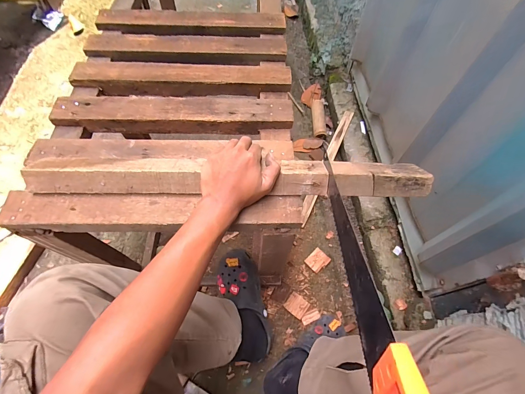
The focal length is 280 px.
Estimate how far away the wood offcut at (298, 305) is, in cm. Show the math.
Edge pixels: (287, 298), (306, 312)
True size ≈ 6.5 cm
Size in the image = sqrt((306 - 287)^2 + (312 - 298)^2) = 24 px
Depth = focal length * true size / size in the image = 280 * 6.5 / 24 = 75.8 cm
